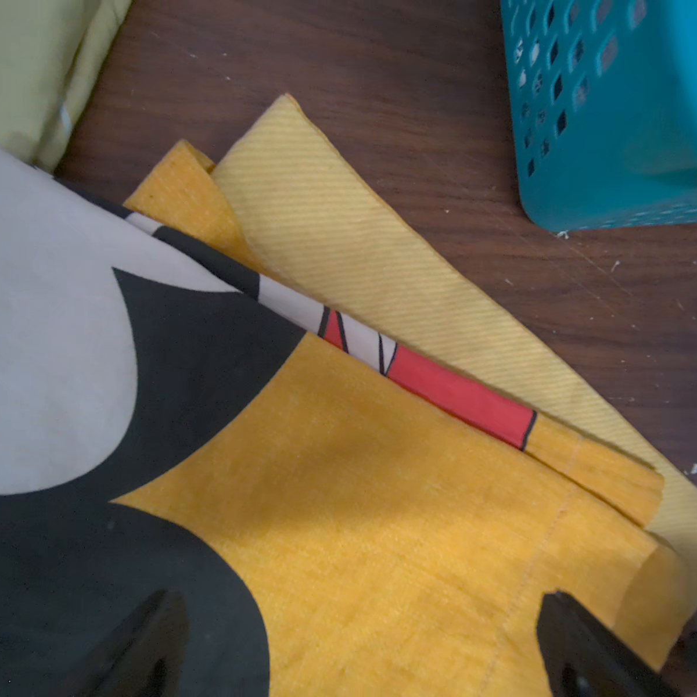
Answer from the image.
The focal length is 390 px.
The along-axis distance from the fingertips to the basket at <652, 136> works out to 41 mm.
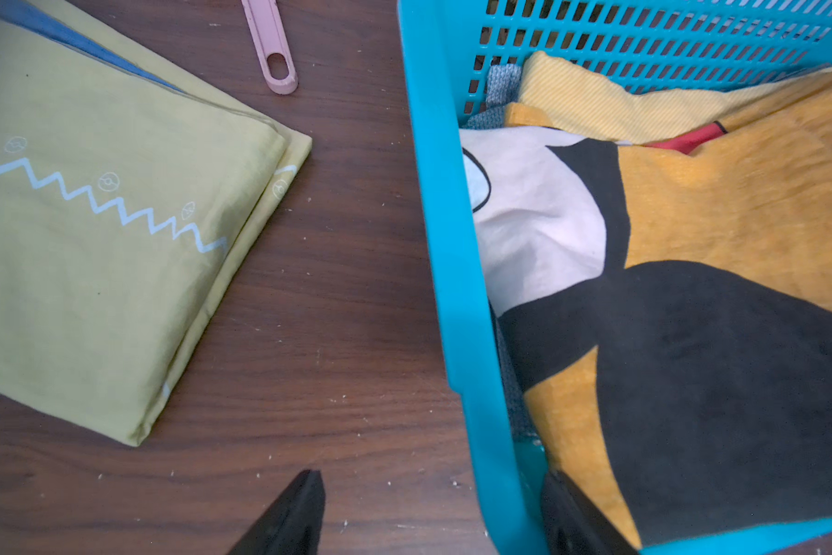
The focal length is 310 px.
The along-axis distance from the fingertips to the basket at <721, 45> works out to 183 mm.
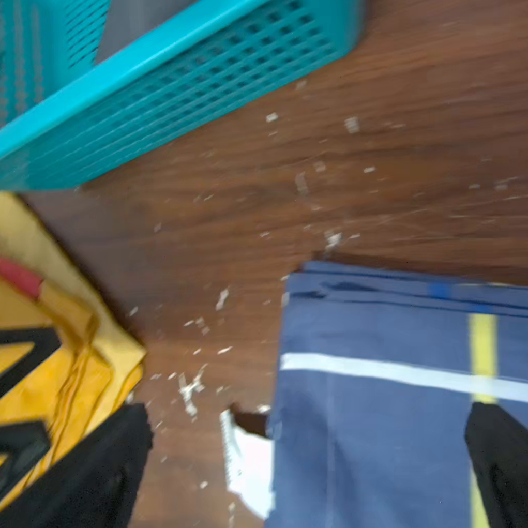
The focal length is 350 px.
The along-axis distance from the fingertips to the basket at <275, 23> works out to 115 mm.
